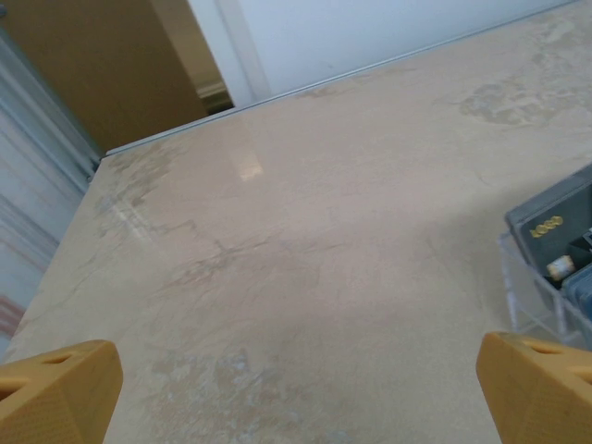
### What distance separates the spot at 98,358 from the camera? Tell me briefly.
Close to 8.6 centimetres.

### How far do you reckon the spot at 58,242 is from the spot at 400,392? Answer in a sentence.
The distance is about 45.8 centimetres.

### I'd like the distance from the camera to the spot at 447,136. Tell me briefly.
Maybe 33.2 centimetres.

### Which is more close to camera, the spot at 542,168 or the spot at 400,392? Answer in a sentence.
The closer one is the spot at 400,392.

